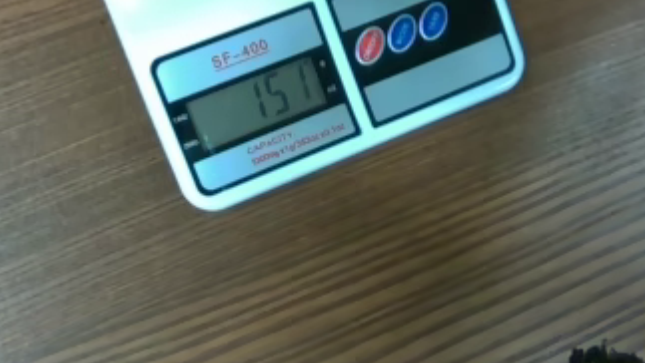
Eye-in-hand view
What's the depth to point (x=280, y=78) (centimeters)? 25.0 cm from the camera.
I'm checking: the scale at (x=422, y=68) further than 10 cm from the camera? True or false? True
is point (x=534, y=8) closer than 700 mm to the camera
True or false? True
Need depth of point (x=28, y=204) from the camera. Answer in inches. 9.8 in or so.
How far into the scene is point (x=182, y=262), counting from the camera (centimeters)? 26.0 cm or so.
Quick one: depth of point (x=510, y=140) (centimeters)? Close to 28.9 cm.
